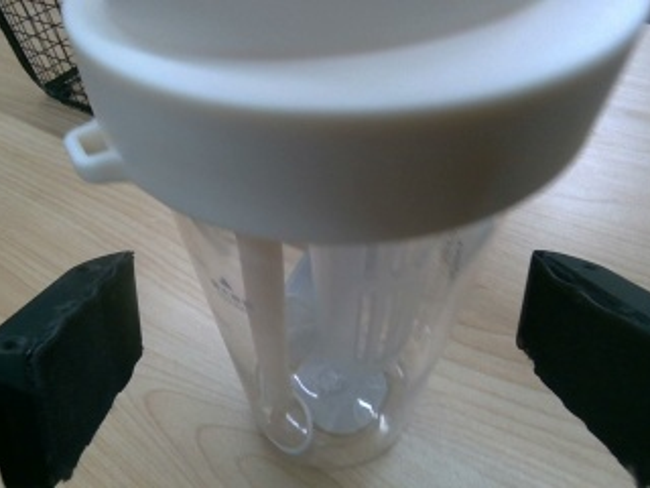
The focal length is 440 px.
Question: Pixel (541, 332) is how far from pixel (128, 354) in inches? Tell me briefly.
Answer: They're about 3.0 inches apart.

Question: Pixel (49, 216) is how far from pixel (529, 210) in inches? Tell me briefly.
Answer: They're about 11.3 inches apart.

Question: Pixel (460, 413) is how far from pixel (514, 468) in inches? Tell me briefly.
Answer: They're about 1.0 inches apart.

Question: Determine whether pixel (460, 413) is positioned at a distance of less than 10 inches from the camera. Write 1 for yes and 0 for no.
Answer: 1

Question: Estimate the distance between the camera and pixel (128, 354). [inches] Tell me briefly.
Answer: About 3.2 inches.

Question: Say which is nearer to the lens: pixel (644, 314) or pixel (529, 210). Tell me briefly.
Answer: It's pixel (644, 314).

